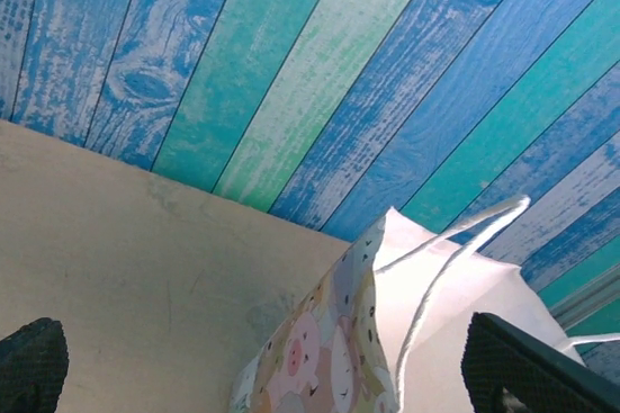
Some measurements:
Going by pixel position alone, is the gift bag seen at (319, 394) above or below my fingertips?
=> below
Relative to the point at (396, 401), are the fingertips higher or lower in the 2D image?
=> higher
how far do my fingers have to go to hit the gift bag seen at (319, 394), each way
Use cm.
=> right by 3.3 centimeters / down by 15.5 centimeters / forward by 10.6 centimeters
